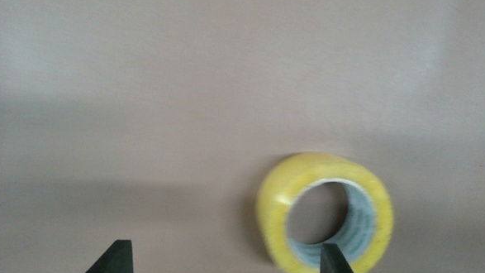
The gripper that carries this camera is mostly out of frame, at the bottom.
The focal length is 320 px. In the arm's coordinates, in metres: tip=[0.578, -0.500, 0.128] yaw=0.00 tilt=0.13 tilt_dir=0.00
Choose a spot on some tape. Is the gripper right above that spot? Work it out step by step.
Tape: pixel (363, 238)
Where the gripper would land: (216, 194)
Gap right in the image: about 0.126 m
Gap up in the image: about -0.038 m
Image right, in the arm's axes = (cos(yaw), sin(yaw)) = (cos(0.00), sin(0.00)) = (1.000, 0.000)
Image up, in the arm's axes = (-sin(yaw), cos(yaw)) = (0.000, 1.000)
Move = gap right * image right + gap up * image up = 0.126 * (1.000, 0.000) + (-0.038) * (0.000, 1.000) = (0.126, -0.038) m
Goal = tip + move = (0.578, -0.500) + (0.126, -0.038) = (0.704, -0.538) m
Distance to move = sqrt(0.126^2 + (-0.038)^2) = 0.132 m
Lined up (within 0.02 m)? 0.132 >= 0.02, so no
